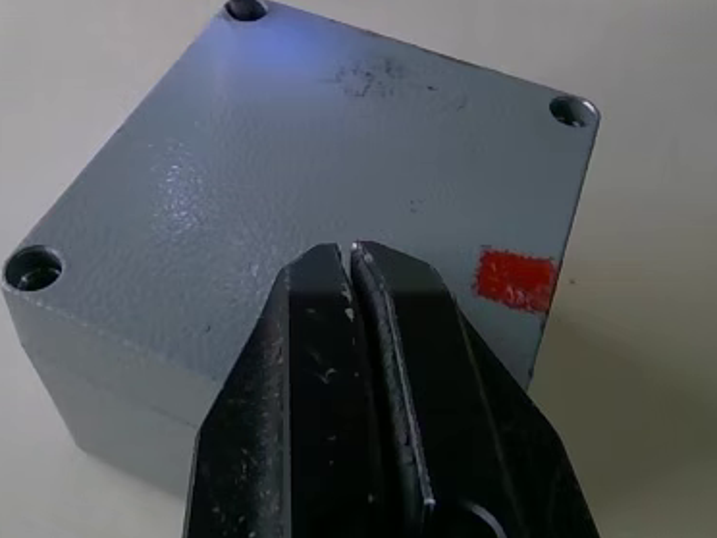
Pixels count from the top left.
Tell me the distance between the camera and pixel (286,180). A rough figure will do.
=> Pixel (286,180) has a depth from the camera of 11 cm.
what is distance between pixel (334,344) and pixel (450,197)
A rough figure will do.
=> Between pixel (334,344) and pixel (450,197), the distance is 5 cm.
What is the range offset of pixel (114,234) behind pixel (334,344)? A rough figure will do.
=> Behind pixel (334,344), at a greater camera distance, sits pixel (114,234), by 3 cm.
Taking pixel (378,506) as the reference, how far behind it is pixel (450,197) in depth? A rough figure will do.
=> Taking pixel (378,506) as the reference, pixel (450,197) is farther away by 5 cm.
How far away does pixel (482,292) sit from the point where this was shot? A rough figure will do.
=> The distance from the camera to pixel (482,292) comes out to 11 cm.
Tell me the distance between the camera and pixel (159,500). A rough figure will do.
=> Measured from the camera, pixel (159,500) is 14 cm away.
